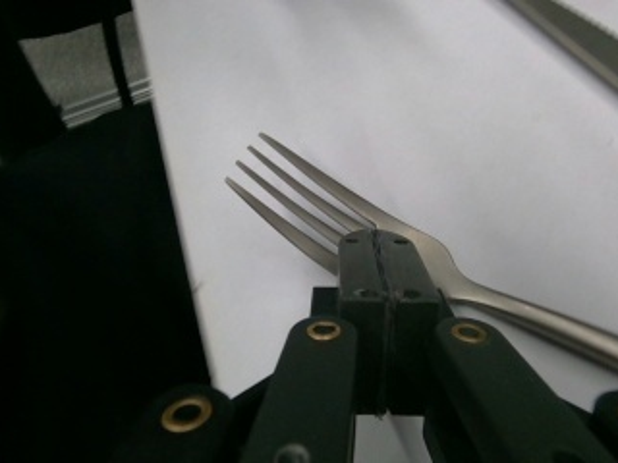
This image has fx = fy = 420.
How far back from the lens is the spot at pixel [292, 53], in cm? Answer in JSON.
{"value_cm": 16}
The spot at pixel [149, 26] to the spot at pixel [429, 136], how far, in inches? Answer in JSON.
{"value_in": 5}
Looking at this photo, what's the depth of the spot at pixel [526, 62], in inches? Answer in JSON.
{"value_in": 6}
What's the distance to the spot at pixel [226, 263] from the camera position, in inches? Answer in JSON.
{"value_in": 5}
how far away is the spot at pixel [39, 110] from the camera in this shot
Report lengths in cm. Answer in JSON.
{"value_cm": 35}
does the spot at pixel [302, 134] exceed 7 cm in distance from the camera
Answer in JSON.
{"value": true}
